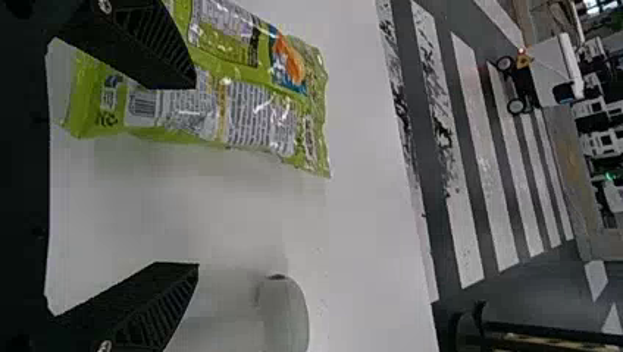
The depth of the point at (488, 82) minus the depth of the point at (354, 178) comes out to 3.1 metres.
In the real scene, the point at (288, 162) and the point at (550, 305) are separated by 4.2 metres, point to point.
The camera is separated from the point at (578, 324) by 4.0 metres.
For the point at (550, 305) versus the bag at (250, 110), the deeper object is the point at (550, 305).
